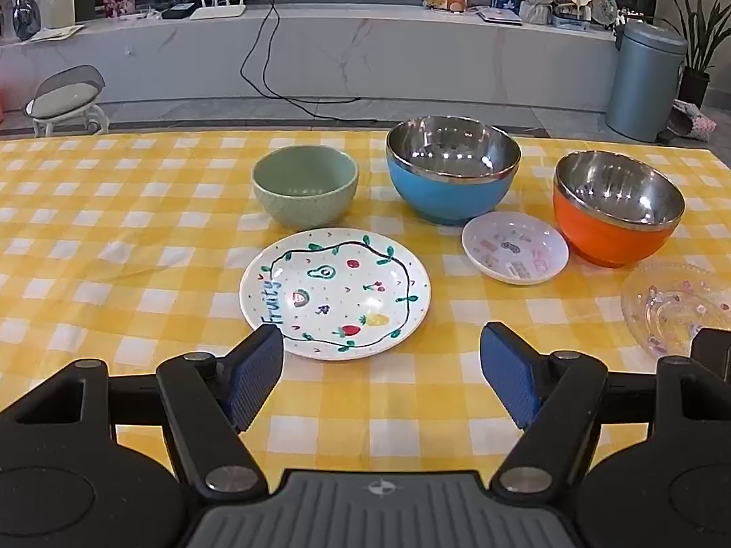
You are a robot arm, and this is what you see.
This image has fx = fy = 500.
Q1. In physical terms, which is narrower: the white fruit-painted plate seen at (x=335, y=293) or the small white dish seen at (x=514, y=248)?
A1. the small white dish

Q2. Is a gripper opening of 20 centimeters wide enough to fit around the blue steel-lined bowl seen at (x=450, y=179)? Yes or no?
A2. yes

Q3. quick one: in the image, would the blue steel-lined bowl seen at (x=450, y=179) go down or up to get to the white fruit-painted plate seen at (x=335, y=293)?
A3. down

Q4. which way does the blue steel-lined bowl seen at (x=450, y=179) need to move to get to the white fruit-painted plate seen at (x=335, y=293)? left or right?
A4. left

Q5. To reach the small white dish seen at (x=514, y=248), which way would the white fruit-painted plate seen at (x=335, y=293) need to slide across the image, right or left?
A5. right

